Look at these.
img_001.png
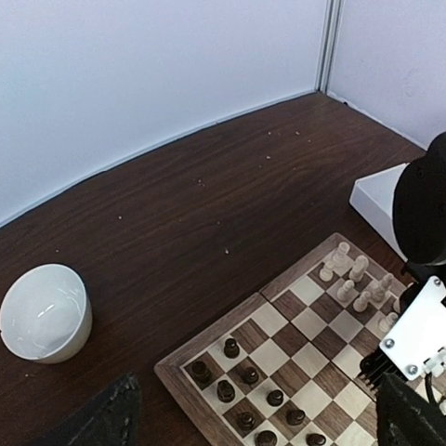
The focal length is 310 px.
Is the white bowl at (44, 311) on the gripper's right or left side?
left
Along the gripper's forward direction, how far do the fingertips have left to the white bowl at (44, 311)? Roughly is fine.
18 centimeters
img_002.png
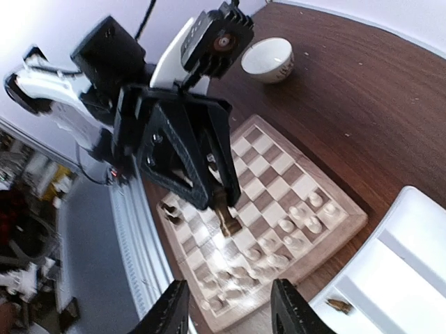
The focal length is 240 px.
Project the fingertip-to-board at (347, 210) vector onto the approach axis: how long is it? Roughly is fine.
18 centimeters
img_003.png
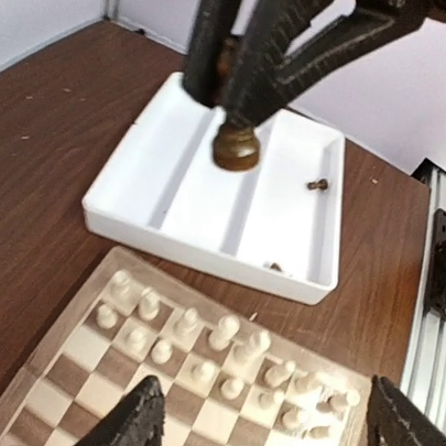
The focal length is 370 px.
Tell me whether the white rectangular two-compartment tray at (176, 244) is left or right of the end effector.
left
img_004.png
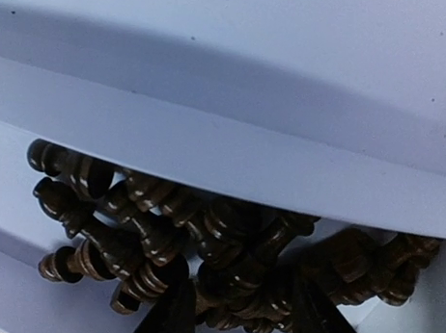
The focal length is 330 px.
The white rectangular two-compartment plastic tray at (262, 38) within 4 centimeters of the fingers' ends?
no
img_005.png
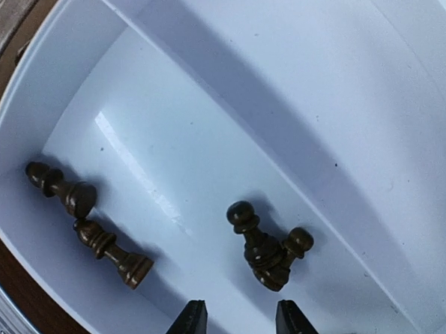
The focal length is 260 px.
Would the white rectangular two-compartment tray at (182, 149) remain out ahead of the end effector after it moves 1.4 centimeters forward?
yes
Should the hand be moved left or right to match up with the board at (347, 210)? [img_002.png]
right
